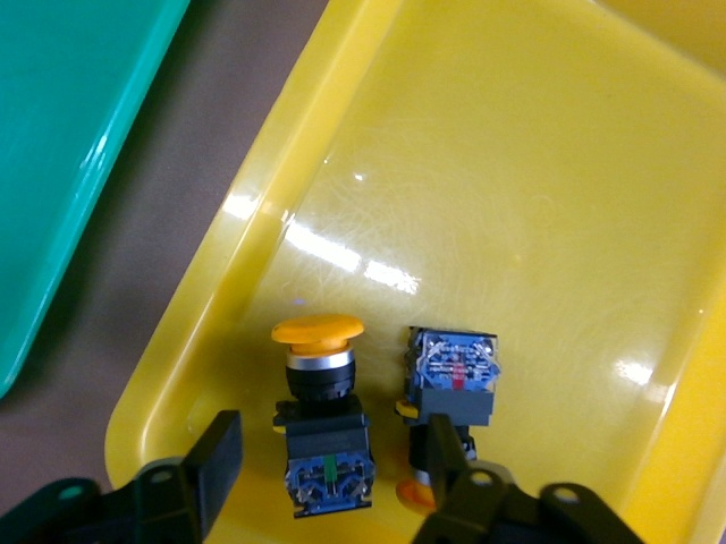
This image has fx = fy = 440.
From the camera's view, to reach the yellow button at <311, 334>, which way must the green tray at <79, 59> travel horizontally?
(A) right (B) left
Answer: (A)
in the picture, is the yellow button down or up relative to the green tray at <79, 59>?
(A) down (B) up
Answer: (A)
